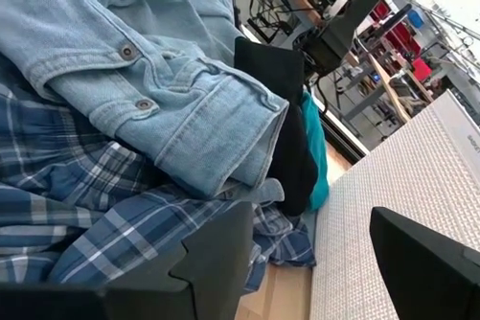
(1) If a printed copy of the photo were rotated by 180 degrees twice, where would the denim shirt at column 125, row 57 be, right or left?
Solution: left
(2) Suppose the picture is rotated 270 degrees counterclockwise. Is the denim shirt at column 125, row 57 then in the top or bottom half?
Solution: top
